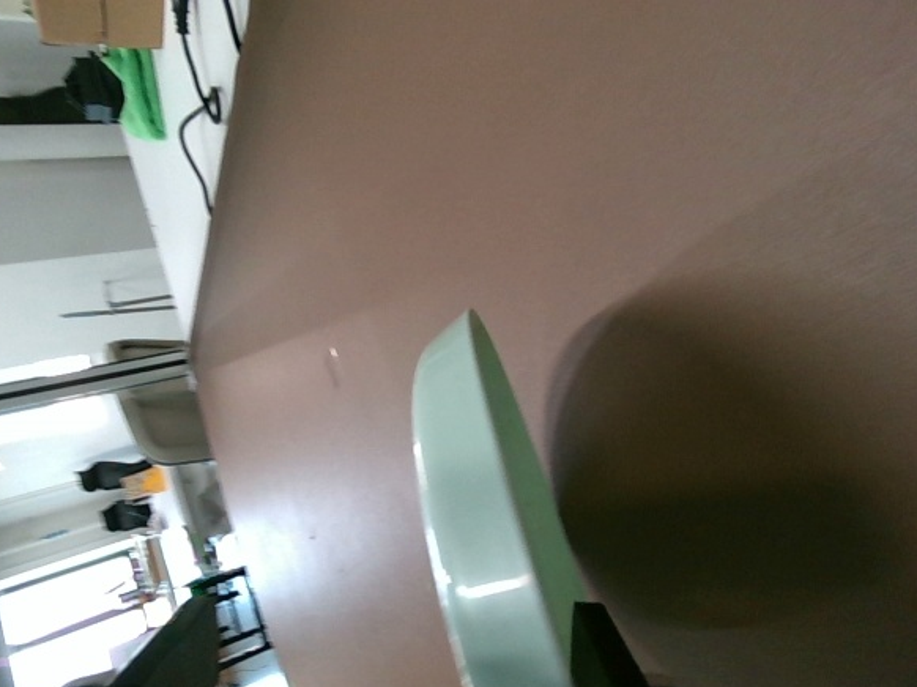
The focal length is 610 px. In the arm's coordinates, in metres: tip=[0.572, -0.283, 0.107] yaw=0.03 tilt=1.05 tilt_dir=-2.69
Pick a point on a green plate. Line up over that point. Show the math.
Green plate: pixel (486, 552)
Where the gripper would land: (674, 481)
Error right in the image: about 0.012 m, ignoring height (the point only appears left of the landing spot because of the viewpoint)
Error up in the image: about 0.021 m, ignoring height (the point only appears below the landing spot because of the viewpoint)
Image right, in the arm's axes = (cos(yaw), sin(yaw)) = (cos(0.03), sin(0.03)) = (1.000, 0.030)
Image up, in the arm's axes = (-sin(yaw), cos(yaw)) = (-0.030, 1.000)
Move = error right * image right + error up * image up = 0.012 * (1.000, 0.030) + 0.021 * (-0.030, 1.000) = (0.011, 0.021) m
Goal = tip + move = (0.572, -0.283) + (0.011, 0.021) = (0.583, -0.262) m
Length of the move = sqrt(0.011^2 + 0.021^2) = 0.024 m
Lined up already (within 0.02 m)? 0.024 >= 0.02, so no
